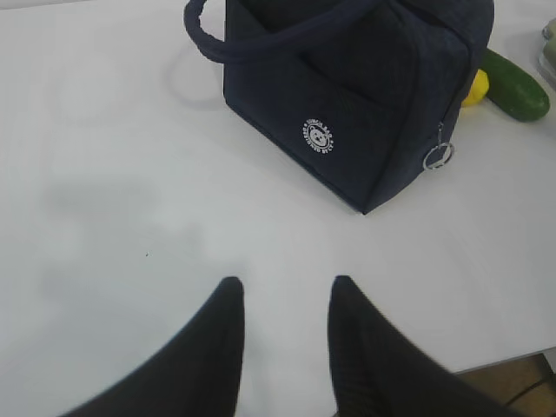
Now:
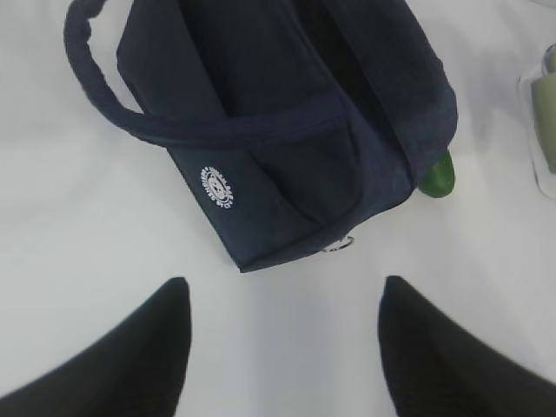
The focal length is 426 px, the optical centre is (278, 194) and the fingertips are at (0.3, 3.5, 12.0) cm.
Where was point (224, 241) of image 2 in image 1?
[336, 188]
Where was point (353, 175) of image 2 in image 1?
[405, 34]
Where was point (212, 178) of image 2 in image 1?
[312, 130]
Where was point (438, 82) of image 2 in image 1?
out of view
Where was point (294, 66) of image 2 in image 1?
out of view
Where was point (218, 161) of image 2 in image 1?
[310, 107]
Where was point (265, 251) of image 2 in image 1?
[374, 178]
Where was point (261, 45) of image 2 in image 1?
out of view
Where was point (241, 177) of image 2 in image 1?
[329, 108]
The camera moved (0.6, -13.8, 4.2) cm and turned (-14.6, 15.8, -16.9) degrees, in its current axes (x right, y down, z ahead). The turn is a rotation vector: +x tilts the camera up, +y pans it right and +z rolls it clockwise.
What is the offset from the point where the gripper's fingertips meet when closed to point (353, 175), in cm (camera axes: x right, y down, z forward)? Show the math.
In image 1: (405, 34)
Lens distortion: small
Corrected for the turn = (405, 34) rotated by (14.6, -15.8, 16.9) degrees = (353, -58)
Shift in y = -58 - 175 = -233 px
Pixels from centre = -58 - 194 = -252 px
Depth = (focal length · move down - pixels from centre · move ahead) / shift = (426 · (-13.8) - (-252) · 4.2) / (-233) = (-5878.8 - (-1058.4)) / (-233) = -4820.4 / (-233) = 20.7 cm
Right of the camera = (x - centre x) · depth / focal length = (353 - 278) · 20.7 / 426 = 3.6 cm
Down from the camera = (y - centre y) · depth / focal length = (175 - 194) · 20.7 / 426 = -0.9 cm
From the fingertips = (right, down, depth) - fingertips = (3.6, -0.9, 20.7) - (0.3, 3.5, 12.0) = (3.3, -4.4, 8.7) cm
Between the fingers? no
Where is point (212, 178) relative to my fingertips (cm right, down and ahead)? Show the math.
In image 1: (312, 130)
Lens distortion: small
Corrected for the turn = (312, 130) rotated by (14.6, -15.8, 16.9) degrees = (229, 8)
Shift in y = 8 - 178 = -170 px
Pixels from centre = 8 - 194 = -186 px
Depth = (focal length · move down - pixels from centre · move ahead) / shift = (426 · (-13.8) - (-186) · 4.2) / (-170) = (-5878.8 - (-781.2)) / (-170) = -5097.6 / (-170) = 30.0 cm
Right of the camera = (x - centre x) · depth / focal length = (212 - 278) · 30.0 / 426 = -4.6 cm
Down from the camera = (y - centre y) · depth / focal length = (178 - 194) · 30.0 / 426 = -1.1 cm
From the fingertips = (right, down, depth) - fingertips = (-4.6, -1.1, 30.0) - (0.3, 3.5, 12.0) = (-4.9, -4.6, 18.0) cm
Between the fingers? no
